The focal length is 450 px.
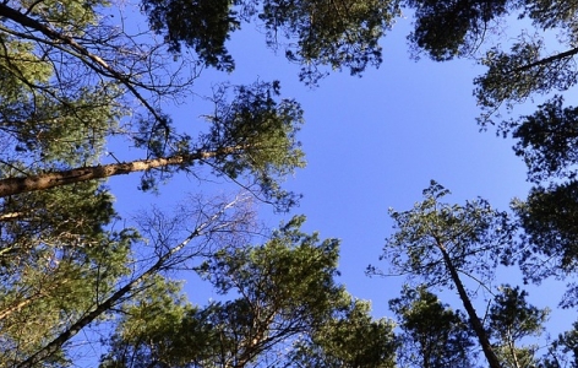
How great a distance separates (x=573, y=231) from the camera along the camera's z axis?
10.0 metres

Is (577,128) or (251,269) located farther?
(251,269)

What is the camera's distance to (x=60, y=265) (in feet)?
34.8

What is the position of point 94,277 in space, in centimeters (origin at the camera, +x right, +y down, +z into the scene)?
(-443, 215, 1157)

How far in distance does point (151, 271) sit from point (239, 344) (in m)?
2.55

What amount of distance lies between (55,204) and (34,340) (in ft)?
9.98

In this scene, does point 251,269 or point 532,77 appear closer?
point 532,77

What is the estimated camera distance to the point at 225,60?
8819 millimetres

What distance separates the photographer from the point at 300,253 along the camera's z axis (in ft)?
37.4

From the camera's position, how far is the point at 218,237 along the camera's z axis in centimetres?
1167

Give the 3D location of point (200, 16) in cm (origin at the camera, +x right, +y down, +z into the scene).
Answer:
(-148, -293, 788)

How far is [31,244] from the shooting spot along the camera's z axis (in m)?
9.59

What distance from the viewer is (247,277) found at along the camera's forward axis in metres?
11.7

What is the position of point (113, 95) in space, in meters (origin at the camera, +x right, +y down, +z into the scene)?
(-3.15, -1.68, 8.73)

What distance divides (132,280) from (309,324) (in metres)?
4.10

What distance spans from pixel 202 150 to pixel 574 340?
34.4 ft

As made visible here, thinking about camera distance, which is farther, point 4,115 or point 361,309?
point 361,309

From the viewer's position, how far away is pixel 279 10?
8946mm

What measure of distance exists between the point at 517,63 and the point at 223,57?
645cm

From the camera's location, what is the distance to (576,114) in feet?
29.2

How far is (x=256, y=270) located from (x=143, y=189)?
3.34 metres
